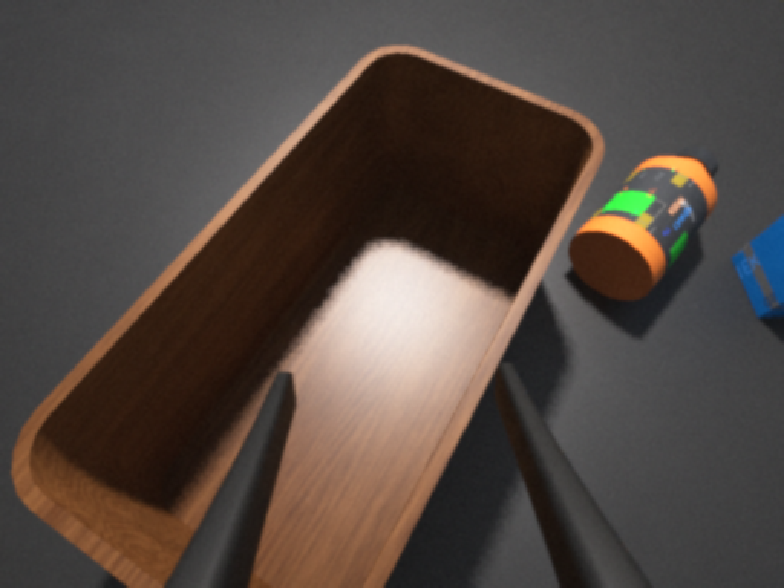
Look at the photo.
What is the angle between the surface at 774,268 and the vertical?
~0°
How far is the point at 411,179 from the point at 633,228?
~155 mm
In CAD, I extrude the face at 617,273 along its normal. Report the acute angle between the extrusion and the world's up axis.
~90°
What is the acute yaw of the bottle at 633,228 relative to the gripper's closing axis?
~45°
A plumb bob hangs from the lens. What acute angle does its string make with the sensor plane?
~63°
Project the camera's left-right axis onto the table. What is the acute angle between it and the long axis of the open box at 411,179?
~60°
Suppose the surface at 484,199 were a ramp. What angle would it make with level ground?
~90°
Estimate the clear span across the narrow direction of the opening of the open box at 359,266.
~129 mm
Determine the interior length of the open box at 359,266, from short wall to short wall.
~266 mm
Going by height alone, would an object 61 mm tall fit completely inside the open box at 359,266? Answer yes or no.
yes
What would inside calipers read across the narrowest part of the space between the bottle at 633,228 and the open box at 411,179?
~17 mm
